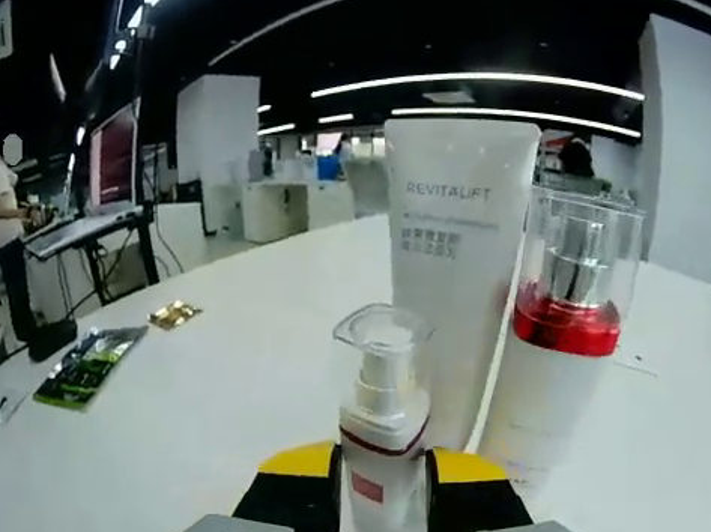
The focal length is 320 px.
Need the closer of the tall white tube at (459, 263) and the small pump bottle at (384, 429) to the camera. The small pump bottle.
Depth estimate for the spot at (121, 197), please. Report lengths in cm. Approximately 55.2 cm.
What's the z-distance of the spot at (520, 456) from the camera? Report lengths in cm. Approximately 9.4 cm.
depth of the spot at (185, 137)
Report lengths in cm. Approximately 396.3 cm.
